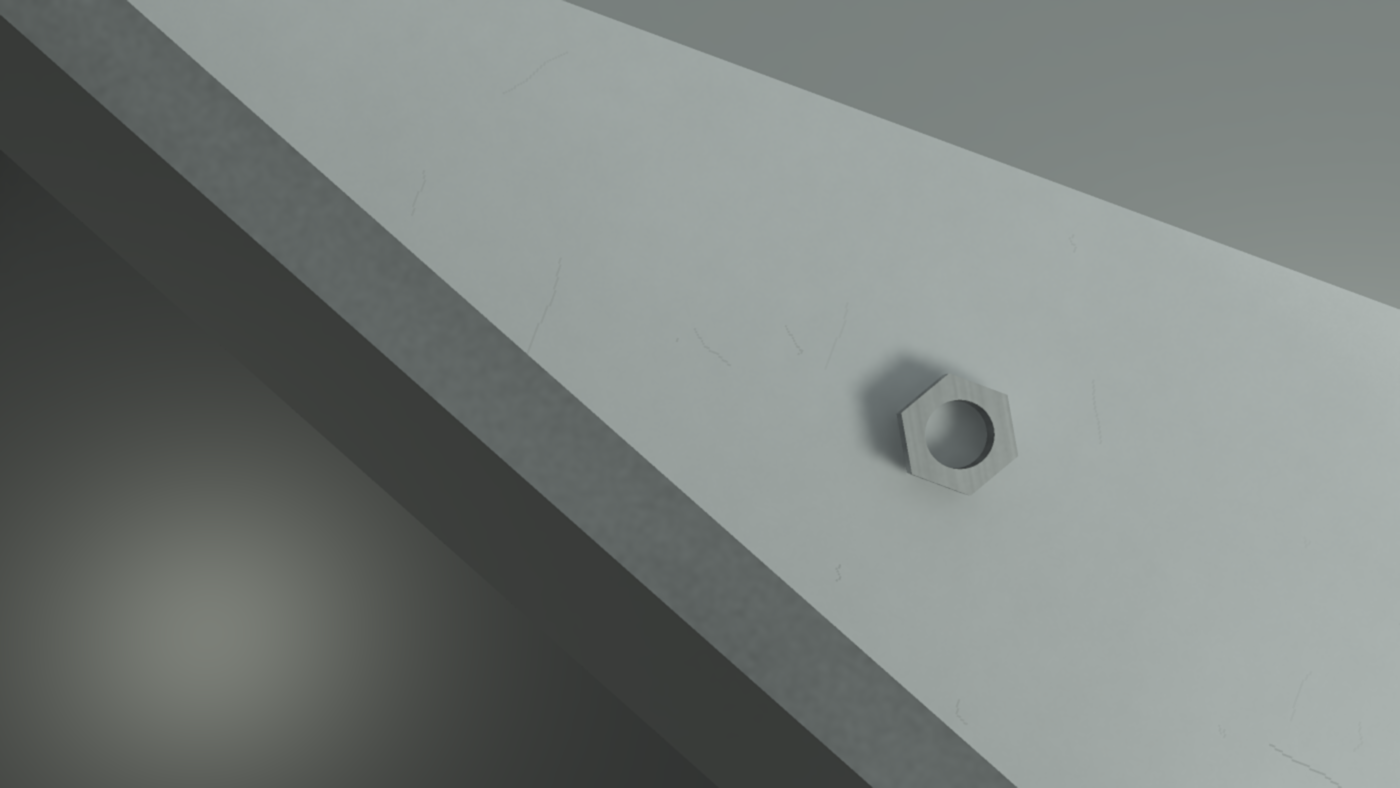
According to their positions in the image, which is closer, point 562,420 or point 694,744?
point 694,744

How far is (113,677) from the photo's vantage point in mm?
291

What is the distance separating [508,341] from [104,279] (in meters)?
0.064

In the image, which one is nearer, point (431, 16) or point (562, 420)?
point (562, 420)

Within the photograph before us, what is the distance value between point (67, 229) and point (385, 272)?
113 millimetres

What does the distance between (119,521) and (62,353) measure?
0.027 meters

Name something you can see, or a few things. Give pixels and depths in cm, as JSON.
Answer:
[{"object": "nut", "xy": [993, 419], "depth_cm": 28.4}]

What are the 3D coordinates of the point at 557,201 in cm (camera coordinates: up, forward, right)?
(3.0, 29.4, -2.2)

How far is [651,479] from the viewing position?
0.251 meters

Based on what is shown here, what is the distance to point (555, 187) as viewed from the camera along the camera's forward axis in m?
0.294

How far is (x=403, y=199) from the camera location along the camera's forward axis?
0.295 meters

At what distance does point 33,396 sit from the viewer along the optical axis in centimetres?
29.2

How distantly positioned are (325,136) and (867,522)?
0.336 feet

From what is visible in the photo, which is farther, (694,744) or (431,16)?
(431,16)

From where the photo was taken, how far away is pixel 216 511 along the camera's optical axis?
11.46 inches

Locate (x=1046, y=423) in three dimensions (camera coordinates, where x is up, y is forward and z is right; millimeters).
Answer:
(-5, 293, 53)

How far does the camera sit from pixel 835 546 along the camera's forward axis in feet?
0.961

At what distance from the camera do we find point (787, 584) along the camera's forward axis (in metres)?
0.292
